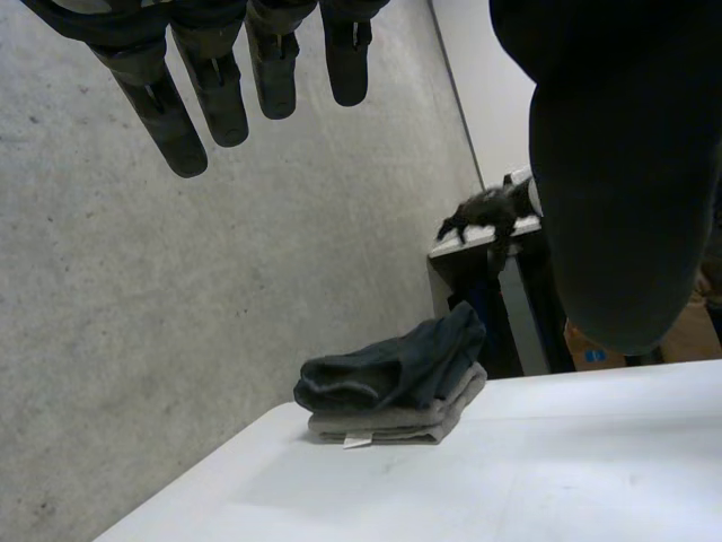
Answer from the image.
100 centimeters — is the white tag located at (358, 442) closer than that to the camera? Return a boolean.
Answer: true
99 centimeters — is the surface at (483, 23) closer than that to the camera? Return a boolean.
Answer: false
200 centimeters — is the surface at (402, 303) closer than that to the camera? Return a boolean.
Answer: true
